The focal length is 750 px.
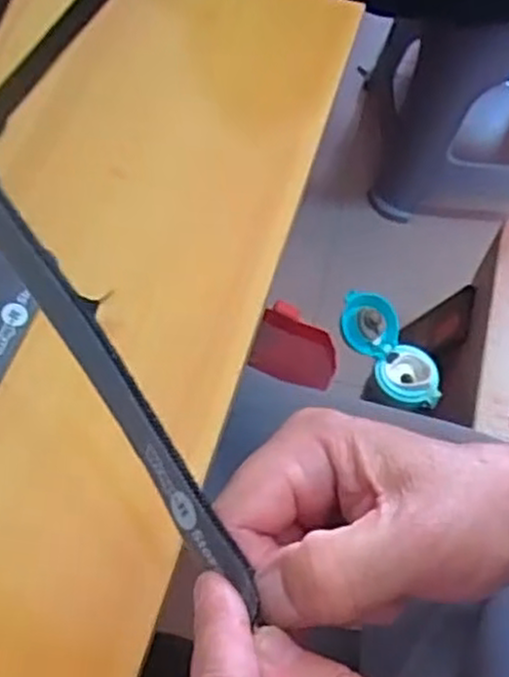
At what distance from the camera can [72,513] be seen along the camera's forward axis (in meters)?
0.355

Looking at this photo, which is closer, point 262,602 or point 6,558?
point 262,602

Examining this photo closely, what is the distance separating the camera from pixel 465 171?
1.018 metres

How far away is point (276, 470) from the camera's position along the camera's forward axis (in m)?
0.239

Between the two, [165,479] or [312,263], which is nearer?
[165,479]

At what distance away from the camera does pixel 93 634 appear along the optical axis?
0.336 meters

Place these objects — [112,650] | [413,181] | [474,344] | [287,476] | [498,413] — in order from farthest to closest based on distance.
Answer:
[413,181] → [474,344] → [498,413] → [112,650] → [287,476]

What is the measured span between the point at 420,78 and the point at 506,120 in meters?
0.250

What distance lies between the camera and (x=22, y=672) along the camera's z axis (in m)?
0.325

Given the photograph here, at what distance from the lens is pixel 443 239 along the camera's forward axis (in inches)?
43.13

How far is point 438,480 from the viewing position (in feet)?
0.754

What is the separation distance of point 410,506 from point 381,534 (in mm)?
14

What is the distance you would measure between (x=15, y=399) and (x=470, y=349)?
543 mm

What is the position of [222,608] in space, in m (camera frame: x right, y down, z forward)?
(-0.009, 0.078, 0.212)

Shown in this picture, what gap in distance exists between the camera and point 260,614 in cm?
21.8

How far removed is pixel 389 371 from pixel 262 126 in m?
0.279

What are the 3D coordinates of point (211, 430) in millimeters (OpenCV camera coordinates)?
(-22, 46, 374)

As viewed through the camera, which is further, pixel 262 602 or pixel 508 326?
pixel 508 326

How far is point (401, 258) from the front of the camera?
111.9 cm

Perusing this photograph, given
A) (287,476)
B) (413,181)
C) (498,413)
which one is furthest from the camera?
(413,181)

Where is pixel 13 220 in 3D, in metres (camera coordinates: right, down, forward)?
(-0.086, -0.042, 0.270)

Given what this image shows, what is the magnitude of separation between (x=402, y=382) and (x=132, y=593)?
0.438 metres

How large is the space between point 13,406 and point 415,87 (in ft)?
2.746
